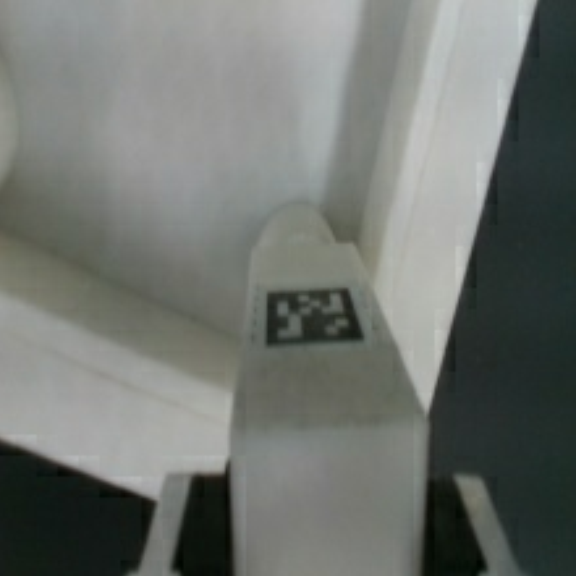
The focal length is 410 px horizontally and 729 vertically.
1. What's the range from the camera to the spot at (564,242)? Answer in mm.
162 mm.
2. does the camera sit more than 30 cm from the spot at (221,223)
No.
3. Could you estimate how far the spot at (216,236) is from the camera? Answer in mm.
150 mm.
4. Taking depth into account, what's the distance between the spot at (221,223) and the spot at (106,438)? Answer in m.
0.055 m.
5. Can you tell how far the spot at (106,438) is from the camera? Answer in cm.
13.1 cm.
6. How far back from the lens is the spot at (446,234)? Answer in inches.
5.0 in.
